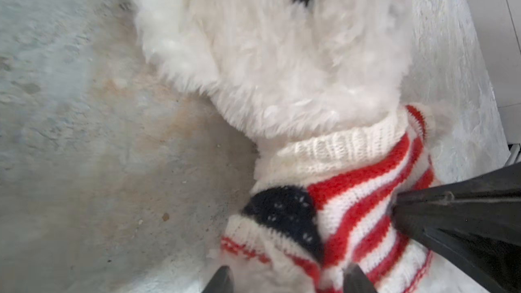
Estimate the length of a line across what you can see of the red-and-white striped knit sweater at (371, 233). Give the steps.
Physical size ~ 9.1 cm
Edge pixels: (293, 145), (416, 283)
Apparent size = sqrt((416 - 293)**2 + (283 - 145)**2) = 185 px
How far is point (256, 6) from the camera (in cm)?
11.6
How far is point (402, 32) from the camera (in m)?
0.12
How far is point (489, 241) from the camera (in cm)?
14.0
